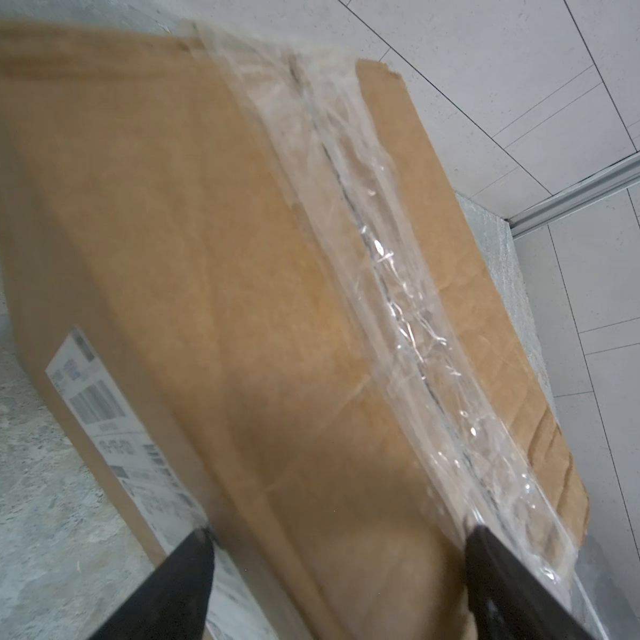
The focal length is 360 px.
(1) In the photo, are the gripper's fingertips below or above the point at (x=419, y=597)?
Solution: above
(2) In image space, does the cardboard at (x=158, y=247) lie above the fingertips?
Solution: yes
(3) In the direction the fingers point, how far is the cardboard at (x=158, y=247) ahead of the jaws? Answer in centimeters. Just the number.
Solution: 1.1
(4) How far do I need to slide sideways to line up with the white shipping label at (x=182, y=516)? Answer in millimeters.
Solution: left by 41
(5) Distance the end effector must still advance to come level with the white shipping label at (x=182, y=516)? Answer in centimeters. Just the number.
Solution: 0.6
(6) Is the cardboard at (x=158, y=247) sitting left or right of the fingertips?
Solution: left
